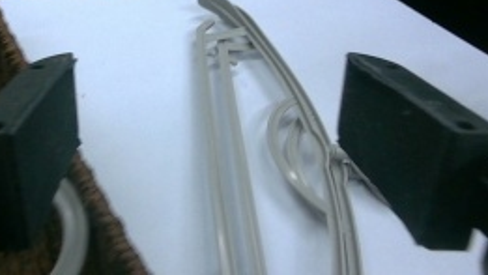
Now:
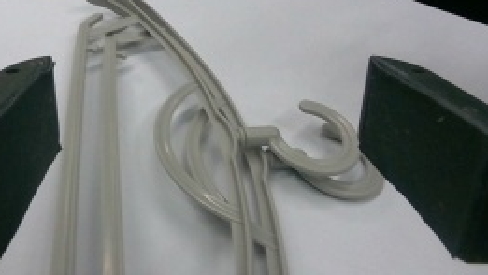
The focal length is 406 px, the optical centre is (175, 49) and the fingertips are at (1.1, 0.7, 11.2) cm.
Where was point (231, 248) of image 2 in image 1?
[327, 233]
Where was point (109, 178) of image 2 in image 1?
[237, 165]
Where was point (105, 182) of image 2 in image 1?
[237, 170]
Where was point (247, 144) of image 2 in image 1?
[334, 157]
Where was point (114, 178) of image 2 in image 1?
[241, 165]
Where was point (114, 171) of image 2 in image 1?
[240, 160]
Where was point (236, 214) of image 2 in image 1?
[329, 208]
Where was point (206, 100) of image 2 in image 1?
[301, 112]
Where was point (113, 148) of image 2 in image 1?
[237, 142]
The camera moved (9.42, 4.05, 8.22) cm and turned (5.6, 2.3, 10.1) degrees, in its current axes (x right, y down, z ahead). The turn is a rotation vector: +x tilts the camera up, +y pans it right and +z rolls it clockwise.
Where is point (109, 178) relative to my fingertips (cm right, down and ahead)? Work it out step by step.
Match in image 1: (237, 165)
Lens distortion: small
With the camera's turn undone = (237, 165) rotated by (-5.6, -2.3, -10.1) degrees = (246, 196)
Shift in x = 246 − 109 = 137 px
Pixels from centre = 246 − 175 = 71 px
Depth = (focal length × move right − pixels from centre × move ahead) ÷ shift = (406 × 9.42 − 71 × 8.22) ÷ 137 = (3824.52 − 583.62) ÷ 137 = 3240.9 ÷ 137 = 23.7 cm
Right of the camera = (x − centre x) × depth ÷ focal length = (109 − 175) × 23.7 ÷ 406 = -3.9 cm
Down from the camera = (y − centre y) × depth ÷ focal length = (178 − 49) × 23.7 ÷ 406 = 7.5 cm
Offset = (right, down, depth) − fingertips = (-3.9, 7.5, 23.7) − (1.1, 0.7, 11.2) = (-5.0, 6.8, 12.5) cm
Between the fingers? no
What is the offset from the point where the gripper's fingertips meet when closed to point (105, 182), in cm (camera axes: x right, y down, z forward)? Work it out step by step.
Match in image 1: (237, 170)
Lens distortion: small
With the camera's turn undone = (237, 170) rotated by (-5.6, -2.3, -10.1) degrees = (247, 202)
Shift in x = 247 − 105 = 142 px
Pixels from centre = 247 − 175 = 72 px
Depth = (focal length × move right − pixels from centre × move ahead) ÷ shift = (406 × 9.42 − 72 × 8.22) ÷ 142 = (3824.52 − 591.84) ÷ 142 = 3232.68 ÷ 142 = 22.8 cm
Right of the camera = (x − centre x) × depth ÷ focal length = (105 − 175) × 22.8 ÷ 406 = -3.9 cm
Down from the camera = (y − centre y) × depth ÷ focal length = (182 − 49) × 22.8 ÷ 406 = 7.5 cm
Offset = (right, down, depth) − fingertips = (-3.9, 7.5, 22.8) − (1.1, 0.7, 11.2) = (-5.0, 6.8, 11.6) cm
Between the fingers? no
